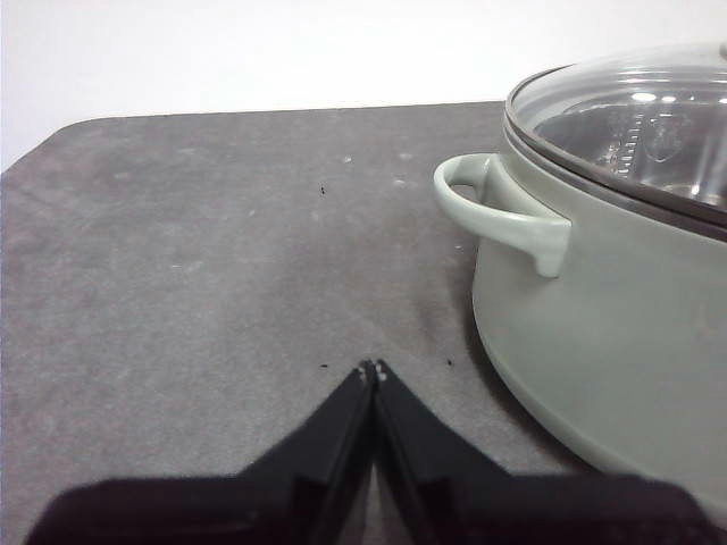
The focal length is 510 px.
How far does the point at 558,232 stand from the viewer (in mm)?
194

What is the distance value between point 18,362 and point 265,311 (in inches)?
5.87

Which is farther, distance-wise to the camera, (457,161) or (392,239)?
(392,239)

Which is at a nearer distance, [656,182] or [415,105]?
[656,182]

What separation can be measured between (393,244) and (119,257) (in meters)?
0.22

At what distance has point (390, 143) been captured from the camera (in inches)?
24.51

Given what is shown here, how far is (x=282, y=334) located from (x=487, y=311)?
0.14 m

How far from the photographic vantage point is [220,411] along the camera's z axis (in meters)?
0.28

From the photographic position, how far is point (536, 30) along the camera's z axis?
722 mm

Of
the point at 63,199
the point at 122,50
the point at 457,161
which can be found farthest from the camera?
the point at 122,50

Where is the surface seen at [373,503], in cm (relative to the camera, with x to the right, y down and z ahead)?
(0.0, 10.5, 23.7)

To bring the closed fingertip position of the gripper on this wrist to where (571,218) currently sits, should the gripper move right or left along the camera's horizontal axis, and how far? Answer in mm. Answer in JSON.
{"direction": "right", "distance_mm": 74}

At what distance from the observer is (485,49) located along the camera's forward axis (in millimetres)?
730

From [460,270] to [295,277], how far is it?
0.407ft

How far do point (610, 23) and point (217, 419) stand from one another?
2.461 ft

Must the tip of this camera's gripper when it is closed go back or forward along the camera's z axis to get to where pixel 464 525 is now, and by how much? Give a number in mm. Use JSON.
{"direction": "back", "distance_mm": 81}

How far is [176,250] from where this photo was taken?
422mm

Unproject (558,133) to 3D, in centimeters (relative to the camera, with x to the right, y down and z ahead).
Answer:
(10.3, -7.8, 28.8)

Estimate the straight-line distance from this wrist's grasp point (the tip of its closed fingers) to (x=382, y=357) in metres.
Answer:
0.18

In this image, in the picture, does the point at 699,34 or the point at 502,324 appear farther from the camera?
the point at 699,34

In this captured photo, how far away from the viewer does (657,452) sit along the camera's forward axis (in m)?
0.20

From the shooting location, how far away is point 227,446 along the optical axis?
0.26m

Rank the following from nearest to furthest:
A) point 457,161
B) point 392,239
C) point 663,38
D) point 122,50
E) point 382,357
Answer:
point 457,161 → point 382,357 → point 392,239 → point 122,50 → point 663,38

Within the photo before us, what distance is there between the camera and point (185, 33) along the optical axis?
0.68 metres

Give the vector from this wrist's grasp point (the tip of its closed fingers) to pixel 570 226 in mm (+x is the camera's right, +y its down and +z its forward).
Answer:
(74, -44, 60)

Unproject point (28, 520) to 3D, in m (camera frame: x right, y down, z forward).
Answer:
(-0.153, 0.110, 0.229)

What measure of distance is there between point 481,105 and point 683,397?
0.64 meters
